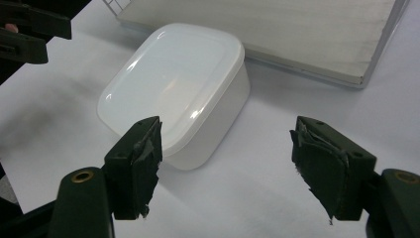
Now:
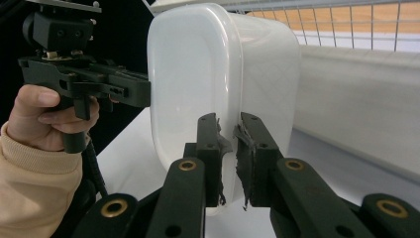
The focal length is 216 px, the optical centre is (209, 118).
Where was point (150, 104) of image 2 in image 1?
moved
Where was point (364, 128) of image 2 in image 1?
[260, 31]
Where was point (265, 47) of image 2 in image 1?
out of view
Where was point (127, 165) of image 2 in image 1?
[18, 107]
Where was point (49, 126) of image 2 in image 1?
out of view
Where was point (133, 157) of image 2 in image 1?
[26, 98]
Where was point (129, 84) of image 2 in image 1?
moved
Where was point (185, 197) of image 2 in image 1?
on the gripper
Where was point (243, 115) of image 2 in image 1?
moved
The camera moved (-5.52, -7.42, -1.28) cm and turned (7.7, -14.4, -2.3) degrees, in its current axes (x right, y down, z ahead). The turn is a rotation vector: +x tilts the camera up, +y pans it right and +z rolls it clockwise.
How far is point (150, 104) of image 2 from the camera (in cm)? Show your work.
Match in image 1: it moved, so can't triangulate
Depth by eye ≈ 20.0 cm
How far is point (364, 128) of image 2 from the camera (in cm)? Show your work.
Match in image 1: (260, 31)
Lens distortion: small
Corrected for the turn = (260, 31) rotated by (-7.7, 14.4, 2.3) degrees = (322, 60)
Parallax in y = 60 - 128 = -68 px
Pixels from centre = 60 - 118 = -58 px
Depth = (focal length * move down - pixels from centre * move ahead) / parallax = (216 * (-7.42) - (-58) * (-1.28)) / (-68) = (-1602.72 - 74.24) / (-68) = -1676.96 / (-68) = 24.7 cm
